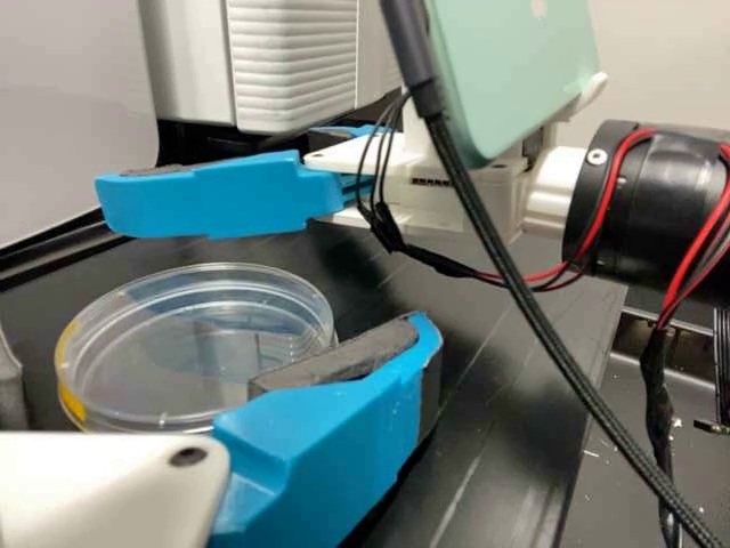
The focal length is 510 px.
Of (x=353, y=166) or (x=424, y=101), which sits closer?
(x=424, y=101)

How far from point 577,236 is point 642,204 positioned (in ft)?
0.075

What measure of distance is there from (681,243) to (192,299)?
182 millimetres

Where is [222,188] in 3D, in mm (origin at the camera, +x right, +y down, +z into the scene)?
(-60, -35, 224)

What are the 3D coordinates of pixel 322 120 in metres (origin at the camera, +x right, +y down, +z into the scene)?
(-0.032, -0.124, 0.429)

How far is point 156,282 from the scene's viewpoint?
0.218 meters

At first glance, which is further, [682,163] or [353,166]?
[353,166]

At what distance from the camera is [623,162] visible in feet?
0.555

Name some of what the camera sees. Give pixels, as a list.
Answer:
- clear petri dish (200, 336)
- black cable (536, 324)

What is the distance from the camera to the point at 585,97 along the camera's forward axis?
0.206 meters

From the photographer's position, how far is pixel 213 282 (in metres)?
0.226

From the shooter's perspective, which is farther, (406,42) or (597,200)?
(597,200)

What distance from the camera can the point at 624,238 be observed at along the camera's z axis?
170 mm

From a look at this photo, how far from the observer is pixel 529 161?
7.87 inches

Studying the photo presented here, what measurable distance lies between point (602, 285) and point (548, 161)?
0.107 meters

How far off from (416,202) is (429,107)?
4.38 inches

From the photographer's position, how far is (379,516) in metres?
0.146

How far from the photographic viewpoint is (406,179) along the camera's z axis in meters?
0.214
